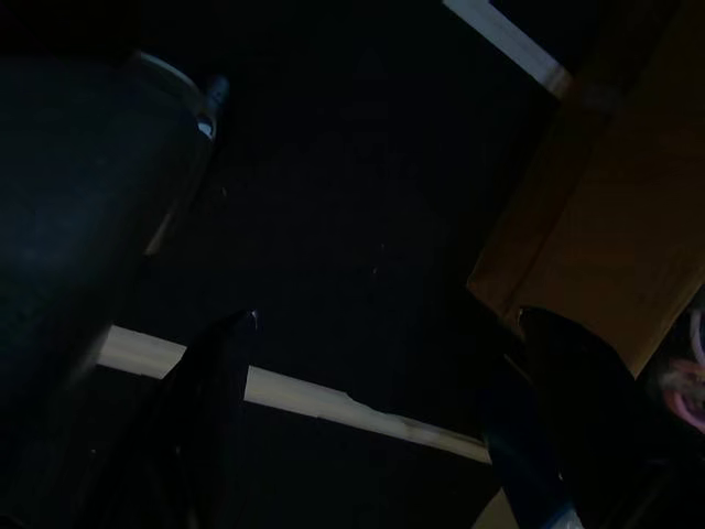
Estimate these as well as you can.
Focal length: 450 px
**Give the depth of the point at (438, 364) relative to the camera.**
43.6 cm

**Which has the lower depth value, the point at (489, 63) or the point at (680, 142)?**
the point at (680, 142)

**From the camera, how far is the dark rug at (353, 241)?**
37.5 cm

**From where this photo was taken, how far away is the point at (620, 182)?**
27.2 cm

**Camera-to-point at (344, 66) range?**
32.5 cm

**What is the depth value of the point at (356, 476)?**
46.6 cm

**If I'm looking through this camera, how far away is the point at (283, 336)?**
39.3 cm

